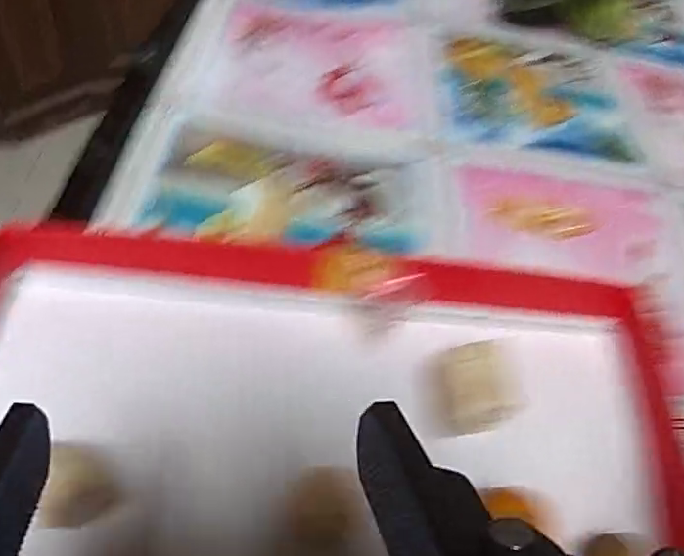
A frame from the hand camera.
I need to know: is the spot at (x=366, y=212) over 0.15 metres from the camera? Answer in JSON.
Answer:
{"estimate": true}
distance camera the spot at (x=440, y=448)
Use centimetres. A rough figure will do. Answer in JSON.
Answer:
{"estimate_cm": 20}
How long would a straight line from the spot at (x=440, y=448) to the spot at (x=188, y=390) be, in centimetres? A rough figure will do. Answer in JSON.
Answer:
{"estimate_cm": 9}
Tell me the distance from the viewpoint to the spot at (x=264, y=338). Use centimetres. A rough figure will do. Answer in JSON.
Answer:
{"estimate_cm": 21}
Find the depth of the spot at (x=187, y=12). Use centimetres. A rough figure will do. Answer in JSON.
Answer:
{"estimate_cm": 38}
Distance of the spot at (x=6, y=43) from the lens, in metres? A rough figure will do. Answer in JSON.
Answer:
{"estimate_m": 1.16}
